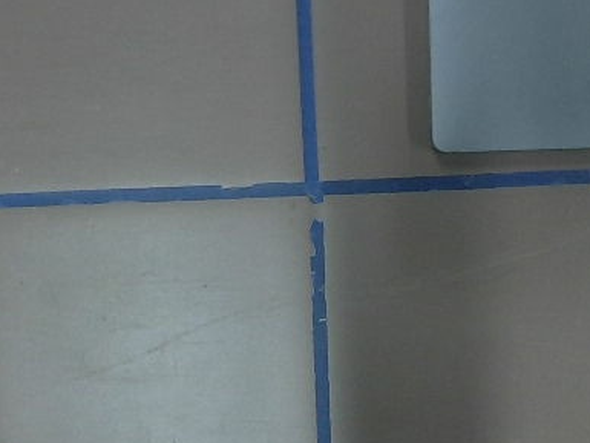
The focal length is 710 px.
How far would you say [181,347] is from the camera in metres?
0.493

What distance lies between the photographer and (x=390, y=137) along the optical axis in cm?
48.8

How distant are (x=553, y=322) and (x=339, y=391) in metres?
0.154

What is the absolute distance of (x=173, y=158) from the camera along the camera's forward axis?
1.611ft

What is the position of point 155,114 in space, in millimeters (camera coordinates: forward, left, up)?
(491, 96, 73)

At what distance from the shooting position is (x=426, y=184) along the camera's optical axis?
0.488 metres

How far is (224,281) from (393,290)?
11.7cm

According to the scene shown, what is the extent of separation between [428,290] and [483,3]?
19.2 cm

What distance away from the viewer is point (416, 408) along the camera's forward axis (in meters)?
0.491

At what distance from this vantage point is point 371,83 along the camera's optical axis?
0.488 m

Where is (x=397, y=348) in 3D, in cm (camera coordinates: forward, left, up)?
(49.1, -7.1, -8.8)

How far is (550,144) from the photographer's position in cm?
48.0

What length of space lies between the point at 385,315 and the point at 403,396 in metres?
0.059

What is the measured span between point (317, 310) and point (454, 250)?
10.2 centimetres

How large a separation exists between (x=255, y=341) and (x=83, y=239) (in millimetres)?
139

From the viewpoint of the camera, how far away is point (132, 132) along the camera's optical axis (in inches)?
19.33

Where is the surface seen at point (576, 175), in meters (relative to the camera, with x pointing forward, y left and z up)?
(0.486, -0.189, 0.030)

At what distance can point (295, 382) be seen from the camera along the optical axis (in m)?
0.492
